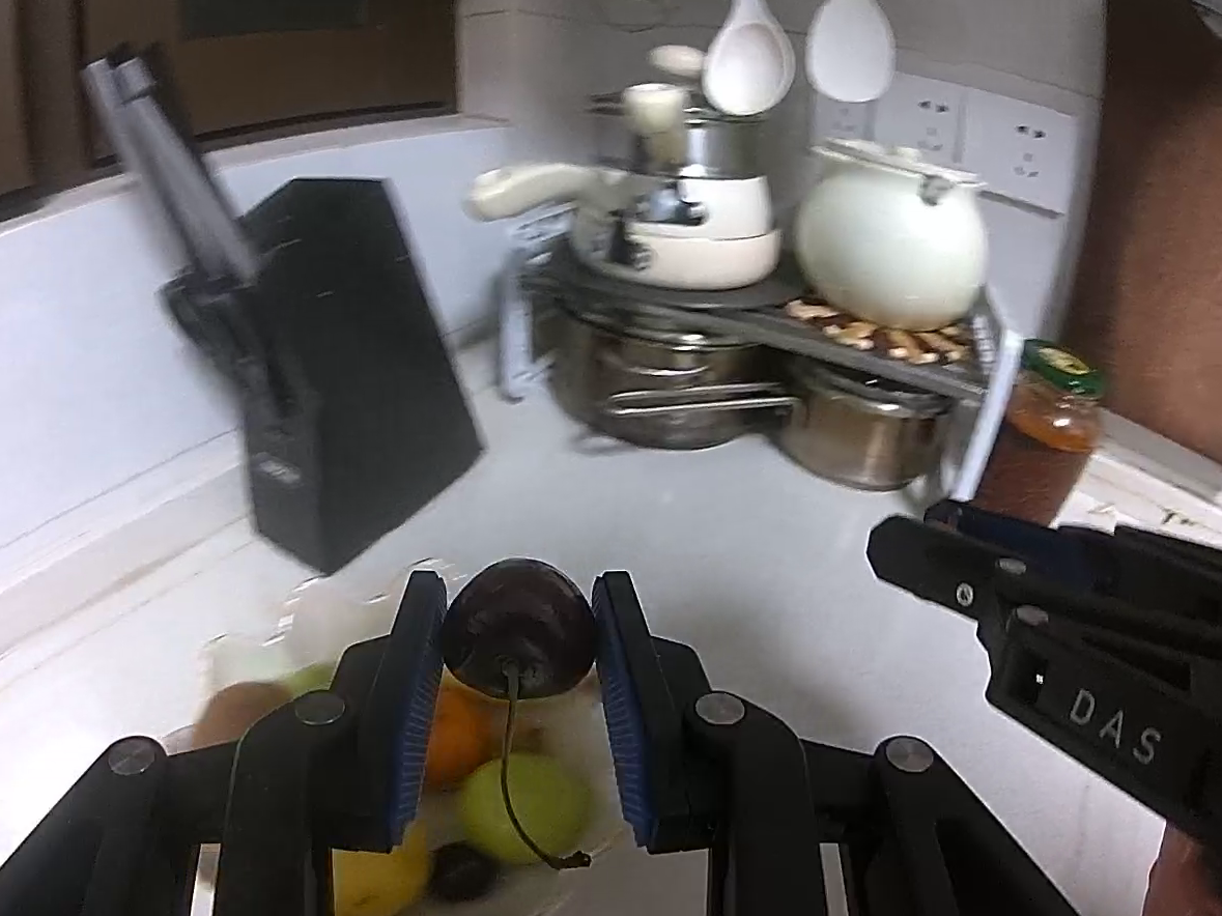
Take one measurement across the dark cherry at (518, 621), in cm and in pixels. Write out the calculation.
Physical span: about 2.1 cm
Endpoints: (518, 559), (518, 674)
Span in the image = 674 - 559 = 115 px
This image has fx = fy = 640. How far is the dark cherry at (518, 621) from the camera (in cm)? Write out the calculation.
Distance from the camera = focal length * physical span / span in the image = 640 * 2.1 / 115 = 11.7 cm
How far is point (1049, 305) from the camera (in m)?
0.414
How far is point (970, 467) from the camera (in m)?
0.363
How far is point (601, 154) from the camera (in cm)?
47.5
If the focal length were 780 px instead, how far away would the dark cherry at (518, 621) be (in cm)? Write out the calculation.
Distance from the camera = focal length * physical span / span in the image = 780 * 2.1 / 115 = 14.2 cm
